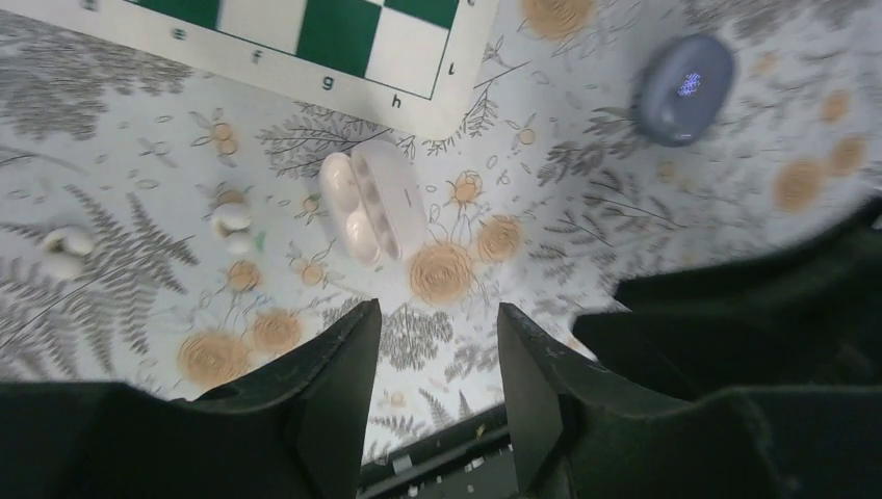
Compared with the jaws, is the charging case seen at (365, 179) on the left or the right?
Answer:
left
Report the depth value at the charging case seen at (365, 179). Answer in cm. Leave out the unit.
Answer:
24.9
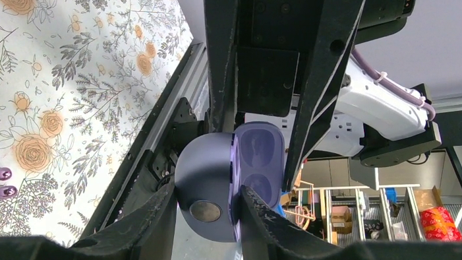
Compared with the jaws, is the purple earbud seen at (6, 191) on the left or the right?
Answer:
left
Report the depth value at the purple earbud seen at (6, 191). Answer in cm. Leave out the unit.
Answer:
26.2
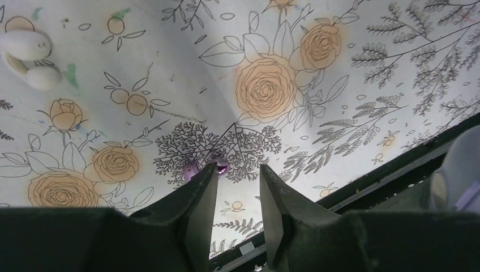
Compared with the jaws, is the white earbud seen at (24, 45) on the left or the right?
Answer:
left
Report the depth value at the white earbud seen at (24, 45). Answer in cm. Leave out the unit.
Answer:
10.7
